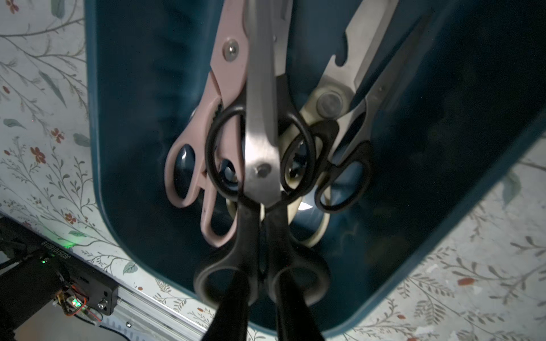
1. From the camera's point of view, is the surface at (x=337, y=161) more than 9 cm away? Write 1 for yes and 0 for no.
1
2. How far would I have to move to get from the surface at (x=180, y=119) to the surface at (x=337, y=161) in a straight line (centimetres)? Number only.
11.5
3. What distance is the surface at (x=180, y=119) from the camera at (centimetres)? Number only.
13.9
